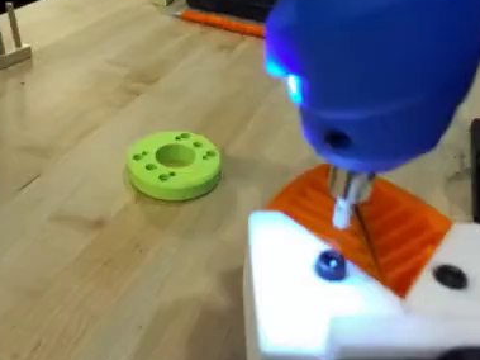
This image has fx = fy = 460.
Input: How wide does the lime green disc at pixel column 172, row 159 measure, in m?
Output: roughly 0.085 metres
